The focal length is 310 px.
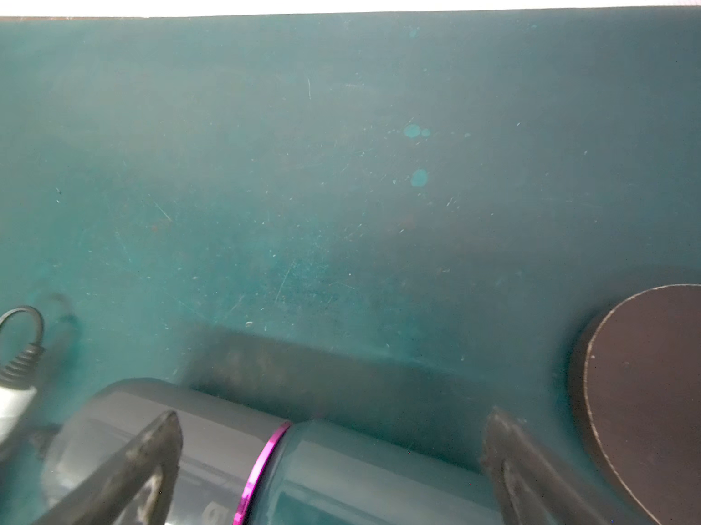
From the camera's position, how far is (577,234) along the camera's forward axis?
8.81 inches

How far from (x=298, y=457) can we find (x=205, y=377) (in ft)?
0.380

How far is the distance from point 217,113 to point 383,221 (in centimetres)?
21.7

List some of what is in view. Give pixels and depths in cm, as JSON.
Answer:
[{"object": "grey hair dryer", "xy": [212, 442], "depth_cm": 14.6}]

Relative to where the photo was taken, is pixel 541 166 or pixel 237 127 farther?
pixel 237 127

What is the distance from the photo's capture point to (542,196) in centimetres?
23.6

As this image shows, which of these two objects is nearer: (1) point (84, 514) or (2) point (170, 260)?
(1) point (84, 514)

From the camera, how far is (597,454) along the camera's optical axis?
0.174 metres

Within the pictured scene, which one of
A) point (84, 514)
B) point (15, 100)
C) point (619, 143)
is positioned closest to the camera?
point (84, 514)

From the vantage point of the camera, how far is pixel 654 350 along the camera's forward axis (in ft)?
0.593

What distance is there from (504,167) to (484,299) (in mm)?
102

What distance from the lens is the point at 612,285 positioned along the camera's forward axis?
21.1cm

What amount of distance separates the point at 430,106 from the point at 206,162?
0.219 m

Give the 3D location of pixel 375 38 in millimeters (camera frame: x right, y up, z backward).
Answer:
(25, 220, -320)

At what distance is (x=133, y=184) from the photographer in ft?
0.979

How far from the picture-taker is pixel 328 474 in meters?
0.137

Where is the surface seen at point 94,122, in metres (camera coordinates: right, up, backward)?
(-0.306, 0.156, -0.340)

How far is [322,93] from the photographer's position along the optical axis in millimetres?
303
